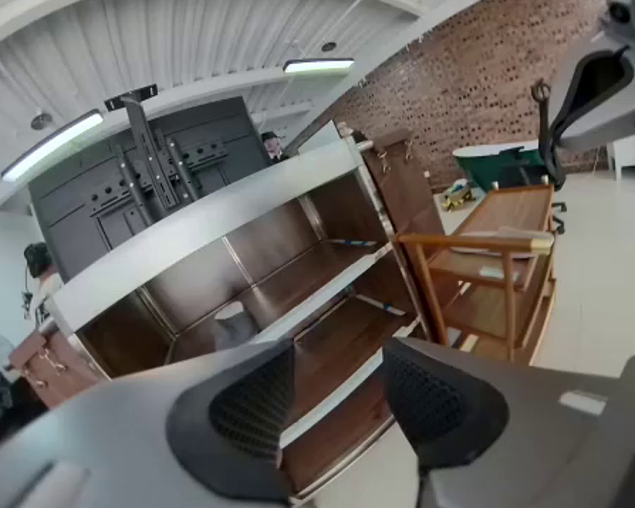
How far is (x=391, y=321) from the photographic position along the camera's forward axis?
738 millimetres

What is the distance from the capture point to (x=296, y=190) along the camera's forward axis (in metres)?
0.43

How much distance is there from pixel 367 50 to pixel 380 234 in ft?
12.98

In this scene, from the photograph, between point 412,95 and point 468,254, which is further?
point 412,95

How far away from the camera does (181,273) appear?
0.73 m

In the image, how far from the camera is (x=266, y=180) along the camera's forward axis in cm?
40.2

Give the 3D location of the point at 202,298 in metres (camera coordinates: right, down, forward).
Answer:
(-0.437, 0.173, 0.773)

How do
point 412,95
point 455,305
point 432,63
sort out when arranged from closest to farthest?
point 455,305 → point 432,63 → point 412,95

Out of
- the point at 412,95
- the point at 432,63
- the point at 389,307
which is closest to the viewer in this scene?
the point at 389,307

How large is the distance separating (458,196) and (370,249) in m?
2.36

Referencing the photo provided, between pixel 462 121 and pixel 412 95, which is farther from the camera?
pixel 412 95

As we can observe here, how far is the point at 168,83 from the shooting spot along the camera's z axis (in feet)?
6.01

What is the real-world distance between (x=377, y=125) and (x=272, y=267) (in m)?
3.70

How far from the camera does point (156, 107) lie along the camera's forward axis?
6.291 feet

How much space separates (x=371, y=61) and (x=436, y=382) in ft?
14.00

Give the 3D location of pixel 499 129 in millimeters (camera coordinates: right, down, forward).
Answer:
(2358, -1616, 1959)

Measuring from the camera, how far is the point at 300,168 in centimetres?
43.0

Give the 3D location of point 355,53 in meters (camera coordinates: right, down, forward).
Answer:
(0.584, -3.464, 2.771)

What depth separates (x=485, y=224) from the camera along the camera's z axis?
24.76 inches

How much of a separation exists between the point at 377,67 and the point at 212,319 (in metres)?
4.08

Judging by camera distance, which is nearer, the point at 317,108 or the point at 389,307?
the point at 389,307

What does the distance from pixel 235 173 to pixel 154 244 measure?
0.81m

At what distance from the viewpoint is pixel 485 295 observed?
2.017ft
